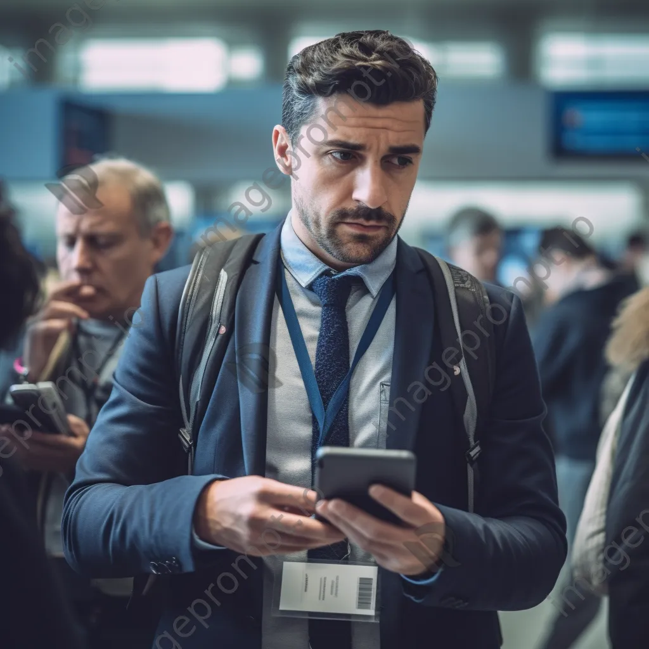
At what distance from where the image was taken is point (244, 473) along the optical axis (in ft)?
5.01

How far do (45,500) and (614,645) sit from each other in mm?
1515

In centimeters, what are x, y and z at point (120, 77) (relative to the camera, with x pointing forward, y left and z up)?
(848, 211, 256)

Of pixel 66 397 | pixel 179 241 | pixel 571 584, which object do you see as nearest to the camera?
pixel 66 397

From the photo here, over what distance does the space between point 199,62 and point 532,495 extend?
780 centimetres

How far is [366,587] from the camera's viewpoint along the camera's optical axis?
4.99 ft

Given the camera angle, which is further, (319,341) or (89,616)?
(89,616)

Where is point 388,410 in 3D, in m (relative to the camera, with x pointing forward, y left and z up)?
(1.56, -0.12, -0.16)

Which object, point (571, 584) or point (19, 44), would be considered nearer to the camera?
point (571, 584)

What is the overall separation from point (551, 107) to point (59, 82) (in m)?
5.06

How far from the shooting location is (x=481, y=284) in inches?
68.1

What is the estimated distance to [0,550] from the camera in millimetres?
1165

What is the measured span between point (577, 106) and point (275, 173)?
3.14 meters

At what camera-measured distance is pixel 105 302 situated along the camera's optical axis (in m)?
2.45

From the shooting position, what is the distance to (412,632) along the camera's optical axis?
152 centimetres

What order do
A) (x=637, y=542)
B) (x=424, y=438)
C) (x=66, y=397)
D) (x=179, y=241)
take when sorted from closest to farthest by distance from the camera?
(x=424, y=438) → (x=637, y=542) → (x=66, y=397) → (x=179, y=241)

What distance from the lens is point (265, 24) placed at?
870 centimetres

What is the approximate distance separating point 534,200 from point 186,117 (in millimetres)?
3855

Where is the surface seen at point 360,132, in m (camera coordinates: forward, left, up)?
(1.59, -0.07, 0.37)

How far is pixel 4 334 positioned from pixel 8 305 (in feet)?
0.17

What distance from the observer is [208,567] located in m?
1.56

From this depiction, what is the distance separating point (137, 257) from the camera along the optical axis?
2494mm

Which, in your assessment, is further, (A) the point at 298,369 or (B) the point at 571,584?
(B) the point at 571,584
